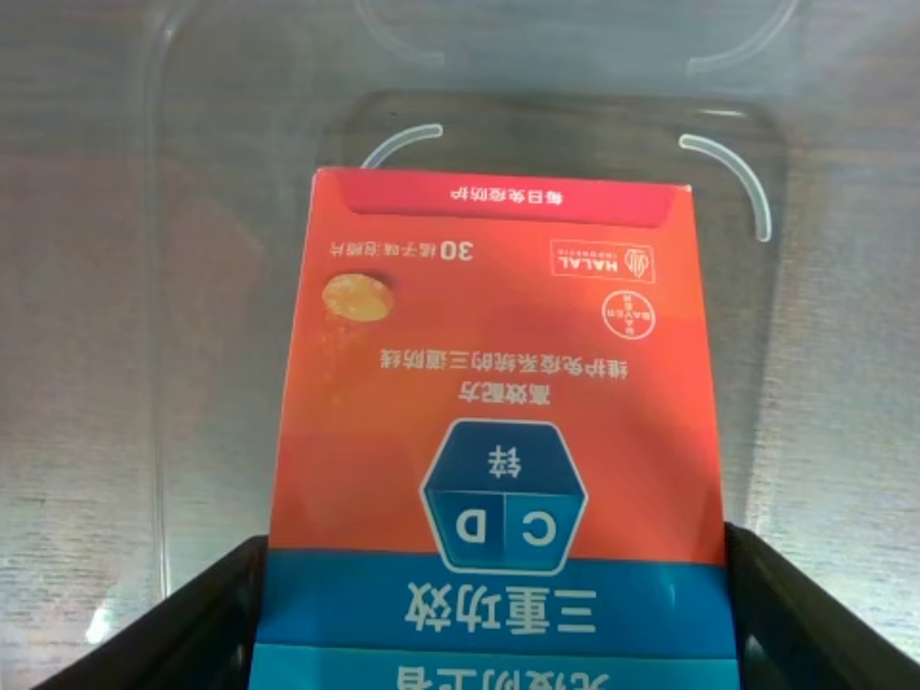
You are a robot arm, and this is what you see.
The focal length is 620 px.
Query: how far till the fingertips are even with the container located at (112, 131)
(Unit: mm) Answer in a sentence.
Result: I'd say 96 mm.
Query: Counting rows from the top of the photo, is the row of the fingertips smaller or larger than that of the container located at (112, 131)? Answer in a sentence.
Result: The row number is larger for the fingertips.
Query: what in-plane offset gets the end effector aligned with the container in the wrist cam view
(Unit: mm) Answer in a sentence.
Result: I'd say 93 mm left and 55 mm up.
